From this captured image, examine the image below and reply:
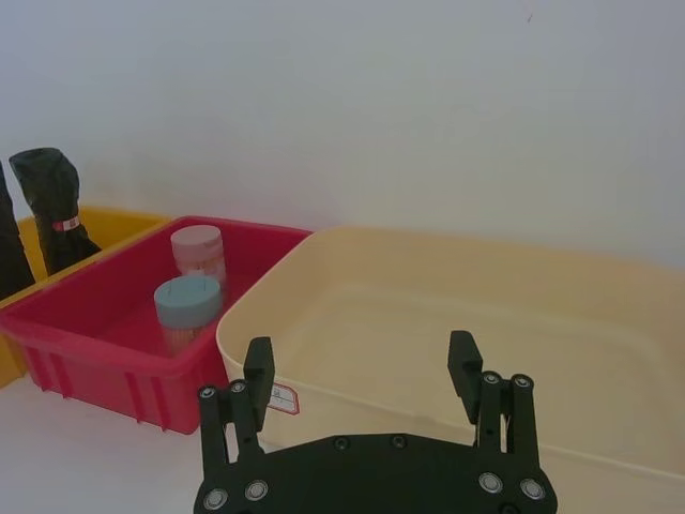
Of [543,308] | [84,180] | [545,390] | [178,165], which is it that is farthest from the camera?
[84,180]

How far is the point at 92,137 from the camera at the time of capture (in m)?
0.518

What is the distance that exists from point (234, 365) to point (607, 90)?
356 millimetres

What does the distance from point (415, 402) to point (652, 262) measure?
24.5 centimetres

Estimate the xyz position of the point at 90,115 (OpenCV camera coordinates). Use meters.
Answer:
(-0.308, -0.172, 0.505)

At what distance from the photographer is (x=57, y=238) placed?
0.432 m

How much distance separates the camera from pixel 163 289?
0.327 m

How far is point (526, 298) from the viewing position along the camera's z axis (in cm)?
42.2

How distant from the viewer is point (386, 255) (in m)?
0.460

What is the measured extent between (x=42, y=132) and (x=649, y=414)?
0.714 meters

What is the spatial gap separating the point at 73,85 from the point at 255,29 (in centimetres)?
25.2

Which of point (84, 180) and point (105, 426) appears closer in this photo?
point (105, 426)

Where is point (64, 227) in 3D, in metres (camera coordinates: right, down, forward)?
(-0.289, -0.030, 0.431)

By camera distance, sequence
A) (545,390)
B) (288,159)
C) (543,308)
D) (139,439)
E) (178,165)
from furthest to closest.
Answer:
(178,165), (288,159), (543,308), (545,390), (139,439)

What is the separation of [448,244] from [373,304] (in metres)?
0.103

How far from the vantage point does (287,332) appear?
39.9 cm

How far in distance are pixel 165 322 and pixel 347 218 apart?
0.742 ft

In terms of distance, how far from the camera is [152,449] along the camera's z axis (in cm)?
29.9

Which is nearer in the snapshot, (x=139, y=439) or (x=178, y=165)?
(x=139, y=439)

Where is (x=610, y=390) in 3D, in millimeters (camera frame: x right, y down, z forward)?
(220, 110, 343)

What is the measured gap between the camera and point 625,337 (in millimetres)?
390

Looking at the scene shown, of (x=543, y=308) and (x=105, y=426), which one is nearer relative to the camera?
(x=105, y=426)

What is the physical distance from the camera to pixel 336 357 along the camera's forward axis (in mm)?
386
